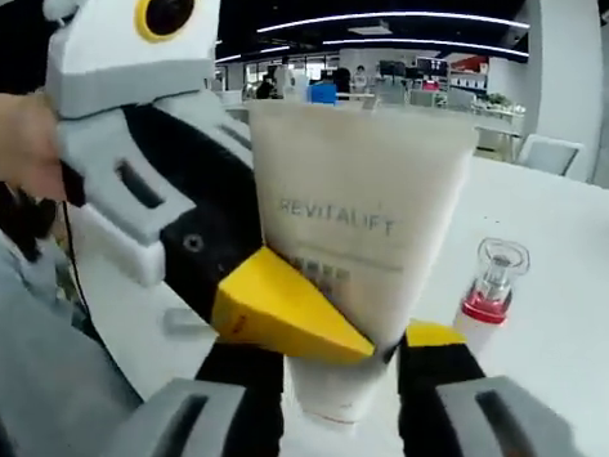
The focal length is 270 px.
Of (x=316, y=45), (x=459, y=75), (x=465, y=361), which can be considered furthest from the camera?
(x=316, y=45)

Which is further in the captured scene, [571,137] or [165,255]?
[571,137]

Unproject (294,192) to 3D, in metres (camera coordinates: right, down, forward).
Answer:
(-0.003, -0.009, 0.070)

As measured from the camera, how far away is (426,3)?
2.918 metres

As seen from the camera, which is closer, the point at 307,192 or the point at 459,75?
the point at 307,192

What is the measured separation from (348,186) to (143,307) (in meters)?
0.400

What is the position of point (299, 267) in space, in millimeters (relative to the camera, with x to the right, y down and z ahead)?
(-2, 11, 79)

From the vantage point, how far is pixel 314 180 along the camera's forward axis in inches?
2.58

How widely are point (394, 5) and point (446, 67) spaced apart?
1509 millimetres

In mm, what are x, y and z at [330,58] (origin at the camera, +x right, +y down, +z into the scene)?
(453, -3599, 4926)

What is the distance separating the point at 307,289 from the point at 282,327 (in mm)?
13

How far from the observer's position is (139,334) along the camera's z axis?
0.297 metres

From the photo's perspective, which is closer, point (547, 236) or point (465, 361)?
point (465, 361)

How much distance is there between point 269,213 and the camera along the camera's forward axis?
0.254 ft

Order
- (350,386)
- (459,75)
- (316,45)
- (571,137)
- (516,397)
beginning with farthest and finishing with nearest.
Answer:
(316,45) → (459,75) → (571,137) → (350,386) → (516,397)

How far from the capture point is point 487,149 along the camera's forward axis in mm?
3666

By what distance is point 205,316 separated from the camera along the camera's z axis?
7.6cm

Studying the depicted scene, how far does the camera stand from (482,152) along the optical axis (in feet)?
12.039

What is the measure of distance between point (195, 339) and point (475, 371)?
31.6 cm

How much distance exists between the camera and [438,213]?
59 mm

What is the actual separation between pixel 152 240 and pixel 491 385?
100 millimetres

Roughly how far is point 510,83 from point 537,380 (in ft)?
19.235

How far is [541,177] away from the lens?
0.713m
